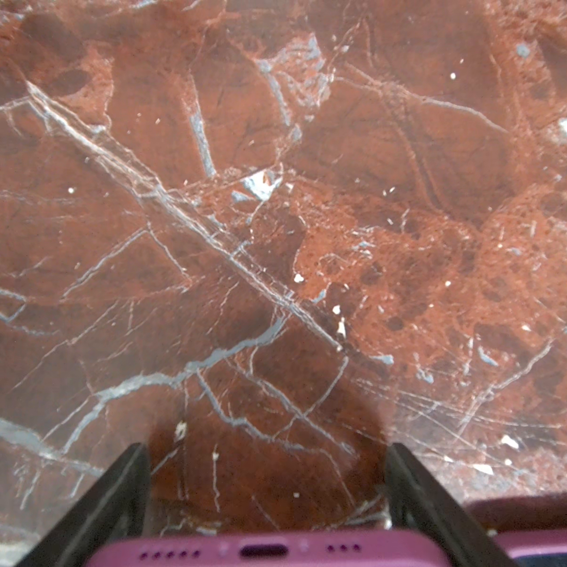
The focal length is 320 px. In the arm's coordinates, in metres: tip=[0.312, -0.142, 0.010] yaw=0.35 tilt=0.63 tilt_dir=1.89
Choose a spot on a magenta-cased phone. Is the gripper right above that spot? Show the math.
Magenta-cased phone: at (269, 547)
Where the gripper would land: (269, 461)
Gap right in the picture ≈ 0.000 m
Gap up in the picture ≈ 0.000 m
Picture right, in the arm's axes = (cos(yaw), sin(yaw)) = (cos(0.35), sin(0.35)) = (0.939, 0.343)
Picture up, in the arm's axes = (-sin(yaw), cos(yaw)) = (-0.343, 0.939)
Move = gap right * picture right + gap up * picture up = 0.000 * (0.939, 0.343) + 0.000 * (-0.343, 0.939) = (0.000, 0.000) m
New position = tip + move = (0.312, -0.142) + (0.000, 0.000) = (0.312, -0.142) m
Distance to move = sqrt(0.000^2 + 0.000^2) = 0.000 m
Lined up (within 0.02 m)? 0.000 < 0.02, so yes
